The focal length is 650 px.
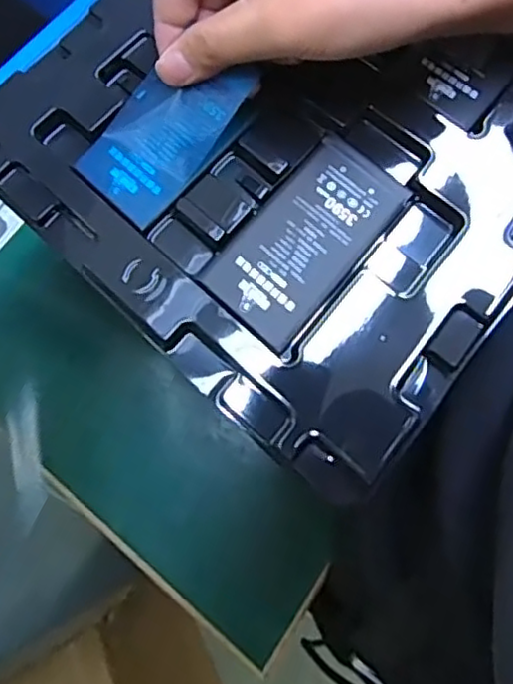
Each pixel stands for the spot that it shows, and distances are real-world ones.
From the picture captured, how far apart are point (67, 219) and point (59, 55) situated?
77 mm

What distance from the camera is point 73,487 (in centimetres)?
45.7

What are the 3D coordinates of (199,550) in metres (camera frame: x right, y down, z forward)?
(-0.037, 0.118, 0.460)

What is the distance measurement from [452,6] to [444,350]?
4.97 inches

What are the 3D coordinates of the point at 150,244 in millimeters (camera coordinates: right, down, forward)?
(-43, -41, 259)

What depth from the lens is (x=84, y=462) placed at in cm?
46.7

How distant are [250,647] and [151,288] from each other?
26.2 centimetres

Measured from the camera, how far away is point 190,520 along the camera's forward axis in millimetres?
469

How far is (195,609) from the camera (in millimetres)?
444

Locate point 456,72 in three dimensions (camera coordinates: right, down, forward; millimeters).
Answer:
(90, -120, 271)

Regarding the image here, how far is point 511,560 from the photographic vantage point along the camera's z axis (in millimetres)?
216

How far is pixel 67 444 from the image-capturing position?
1.540 ft

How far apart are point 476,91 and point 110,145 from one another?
162 mm

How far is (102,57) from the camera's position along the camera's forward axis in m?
0.270

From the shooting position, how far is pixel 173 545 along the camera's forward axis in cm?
45.8

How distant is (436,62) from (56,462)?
0.345 metres

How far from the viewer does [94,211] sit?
0.261 m
